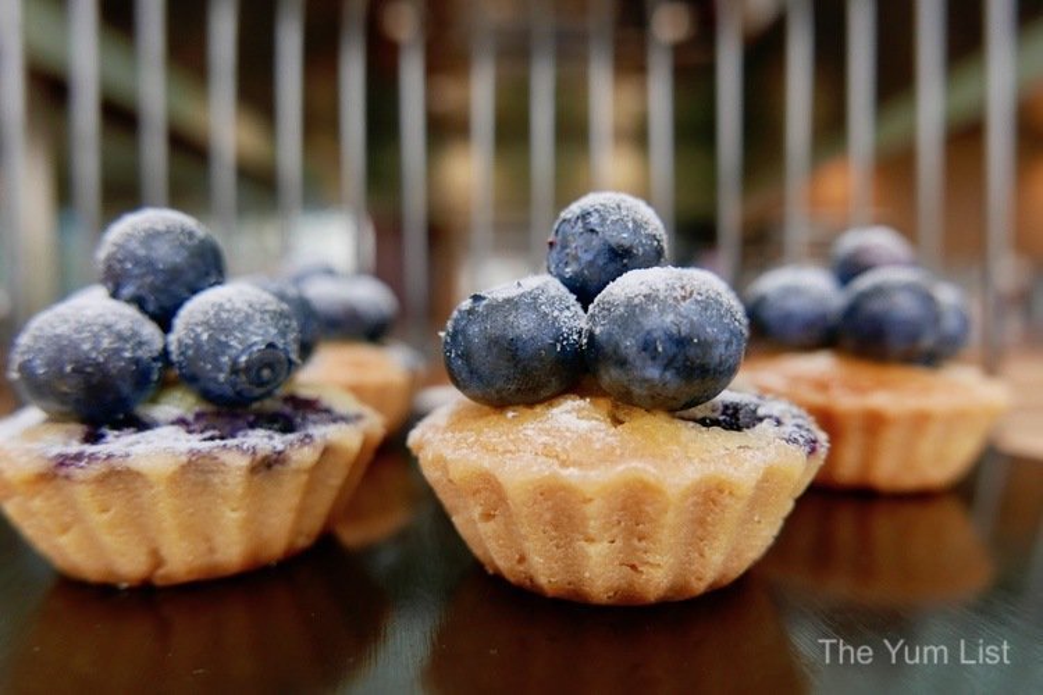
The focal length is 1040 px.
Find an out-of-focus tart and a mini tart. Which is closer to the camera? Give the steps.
Out-of-focus tart: at (886, 414), depth ~ 16.6 cm
Mini tart: at (618, 491), depth ~ 11.5 cm
Comparison: 11.5 < 16.6
Answer: mini tart
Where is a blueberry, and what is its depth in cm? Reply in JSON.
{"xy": [665, 337], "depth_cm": 11.3}
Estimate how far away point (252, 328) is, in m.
0.128
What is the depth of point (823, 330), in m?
0.177
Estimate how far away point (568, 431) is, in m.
0.119
